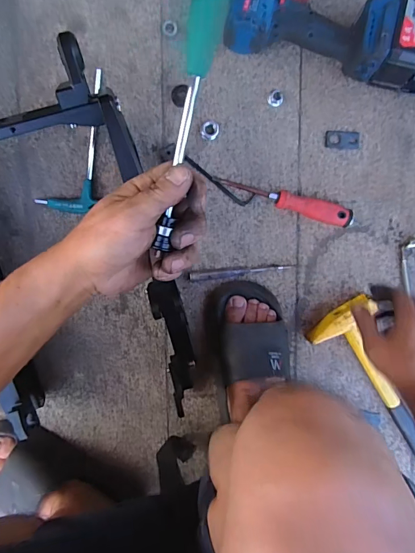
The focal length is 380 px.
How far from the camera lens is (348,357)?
62.9 cm

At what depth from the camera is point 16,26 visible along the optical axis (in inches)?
19.42

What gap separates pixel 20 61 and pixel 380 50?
0.47 metres

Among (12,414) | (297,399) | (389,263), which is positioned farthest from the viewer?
(389,263)

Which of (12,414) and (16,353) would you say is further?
(12,414)

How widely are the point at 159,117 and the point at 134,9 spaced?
146 mm

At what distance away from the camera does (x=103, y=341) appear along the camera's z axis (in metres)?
0.58

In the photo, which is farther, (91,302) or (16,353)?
(91,302)

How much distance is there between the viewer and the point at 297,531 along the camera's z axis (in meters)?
0.19

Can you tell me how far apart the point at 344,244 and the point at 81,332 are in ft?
1.38

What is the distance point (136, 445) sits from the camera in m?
0.61

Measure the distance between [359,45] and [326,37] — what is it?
4.2cm

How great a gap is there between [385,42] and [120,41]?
1.118 ft

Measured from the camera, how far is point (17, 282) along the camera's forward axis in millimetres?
273

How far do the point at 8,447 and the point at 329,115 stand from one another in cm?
67.3

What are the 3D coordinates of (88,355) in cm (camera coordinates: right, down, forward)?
(-18.0, 11.9, 57.7)

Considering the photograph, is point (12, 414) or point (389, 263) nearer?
point (12, 414)

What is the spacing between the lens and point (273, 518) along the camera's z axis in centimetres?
19.4

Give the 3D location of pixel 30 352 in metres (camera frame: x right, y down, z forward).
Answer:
(-0.140, 0.059, 0.298)

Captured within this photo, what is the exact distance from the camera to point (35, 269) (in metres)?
0.28

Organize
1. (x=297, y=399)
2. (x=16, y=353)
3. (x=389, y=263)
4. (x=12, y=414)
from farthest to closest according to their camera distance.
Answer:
(x=389, y=263) > (x=12, y=414) > (x=16, y=353) > (x=297, y=399)

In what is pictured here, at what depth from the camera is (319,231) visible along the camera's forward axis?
593 millimetres

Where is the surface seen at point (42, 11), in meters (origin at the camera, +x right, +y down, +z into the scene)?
(-0.226, -0.363, 0.494)
